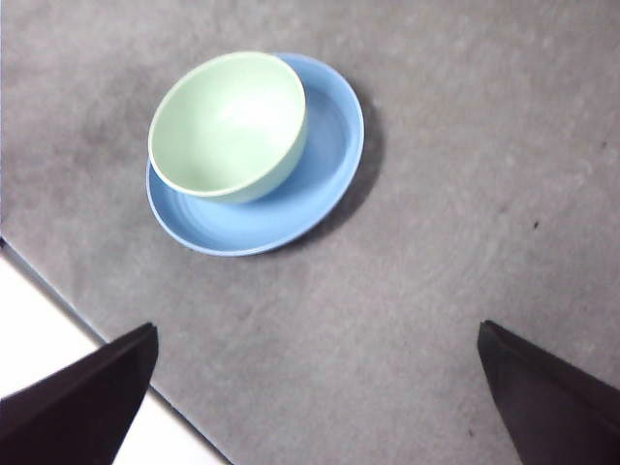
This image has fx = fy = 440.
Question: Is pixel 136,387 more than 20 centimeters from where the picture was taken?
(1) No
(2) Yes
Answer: (1) No

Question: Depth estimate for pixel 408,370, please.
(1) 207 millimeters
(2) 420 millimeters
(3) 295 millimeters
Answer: (3) 295 millimeters

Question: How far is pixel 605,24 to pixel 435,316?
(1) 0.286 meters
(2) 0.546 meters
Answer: (1) 0.286 meters

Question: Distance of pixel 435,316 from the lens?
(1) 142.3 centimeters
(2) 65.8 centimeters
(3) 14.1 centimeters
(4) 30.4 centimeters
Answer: (4) 30.4 centimeters

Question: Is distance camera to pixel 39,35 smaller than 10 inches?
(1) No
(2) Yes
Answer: (1) No

